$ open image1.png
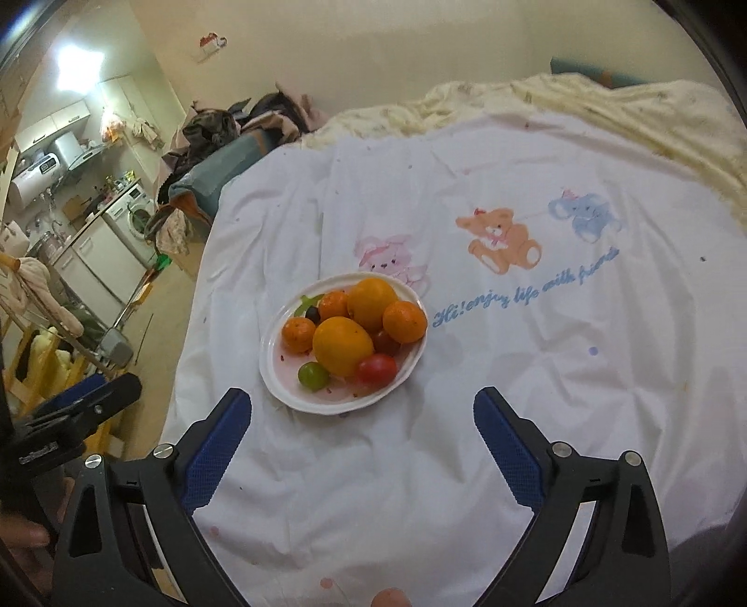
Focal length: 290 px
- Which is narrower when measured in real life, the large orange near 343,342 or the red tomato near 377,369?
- The red tomato
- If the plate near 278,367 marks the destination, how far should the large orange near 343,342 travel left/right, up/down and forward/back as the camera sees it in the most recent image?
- 80 millimetres left, 36 millimetres down, 48 millimetres forward
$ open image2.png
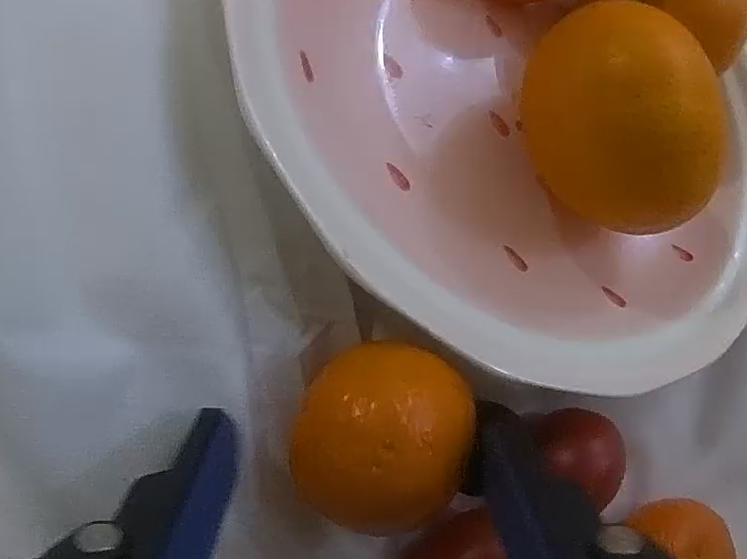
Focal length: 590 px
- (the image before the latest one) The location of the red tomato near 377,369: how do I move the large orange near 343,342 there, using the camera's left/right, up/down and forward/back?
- 32 millimetres right, 24 millimetres down, 14 millimetres back
